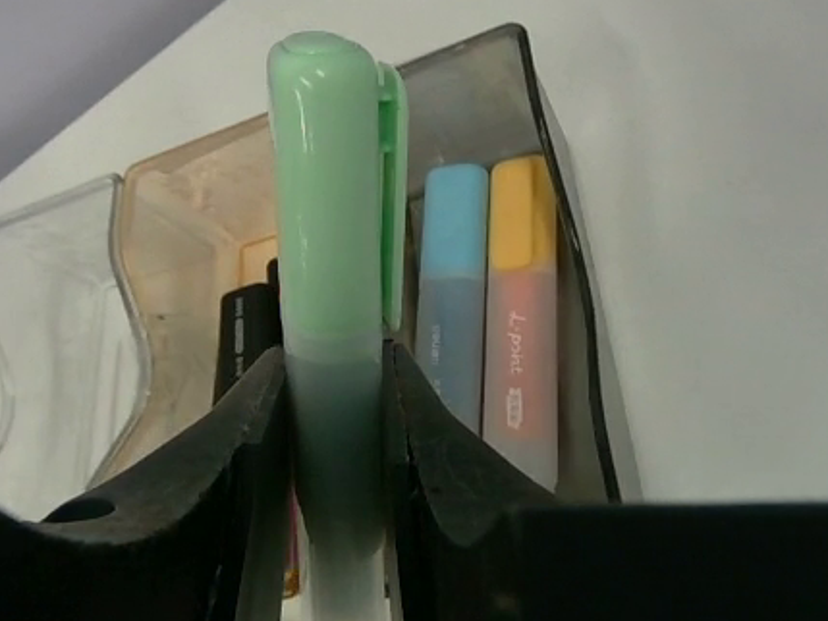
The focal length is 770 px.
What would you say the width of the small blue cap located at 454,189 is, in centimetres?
~2.2 cm.
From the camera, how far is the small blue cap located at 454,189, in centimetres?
~26.7 cm.
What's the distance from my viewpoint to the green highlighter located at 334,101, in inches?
~3.9 in.
